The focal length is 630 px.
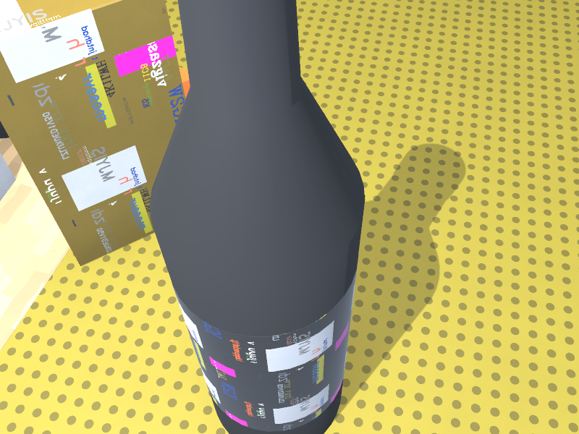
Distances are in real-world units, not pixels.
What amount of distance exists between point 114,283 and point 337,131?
20.4cm

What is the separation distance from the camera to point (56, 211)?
0.379 m

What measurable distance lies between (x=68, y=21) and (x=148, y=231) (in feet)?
0.573

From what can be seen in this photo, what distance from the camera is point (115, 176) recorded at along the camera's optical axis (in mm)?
384

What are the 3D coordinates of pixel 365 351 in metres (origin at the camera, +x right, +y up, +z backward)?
(0.046, -0.082, -0.388)

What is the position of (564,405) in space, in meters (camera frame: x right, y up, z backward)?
(0.158, -0.109, -0.365)

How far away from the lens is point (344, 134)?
49.4cm

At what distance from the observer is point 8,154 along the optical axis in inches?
19.26

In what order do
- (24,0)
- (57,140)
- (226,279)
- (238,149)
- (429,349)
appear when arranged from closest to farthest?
(238,149)
(226,279)
(24,0)
(57,140)
(429,349)

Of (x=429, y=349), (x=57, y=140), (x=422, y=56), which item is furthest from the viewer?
(x=422, y=56)

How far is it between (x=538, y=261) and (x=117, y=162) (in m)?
0.278

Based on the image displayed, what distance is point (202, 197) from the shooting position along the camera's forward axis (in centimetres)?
19.0

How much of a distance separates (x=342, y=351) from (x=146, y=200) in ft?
0.606

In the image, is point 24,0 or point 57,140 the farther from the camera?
point 57,140

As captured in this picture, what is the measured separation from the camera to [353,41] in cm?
55.9

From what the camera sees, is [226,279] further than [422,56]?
No

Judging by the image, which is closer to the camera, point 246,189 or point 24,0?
point 246,189

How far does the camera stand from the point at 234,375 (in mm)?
268

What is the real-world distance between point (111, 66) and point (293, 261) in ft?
0.595

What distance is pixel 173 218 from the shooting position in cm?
20.3

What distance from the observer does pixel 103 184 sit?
0.384 metres

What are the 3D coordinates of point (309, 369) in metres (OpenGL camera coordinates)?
(0.008, -0.065, -0.268)

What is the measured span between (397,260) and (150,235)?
6.72 inches
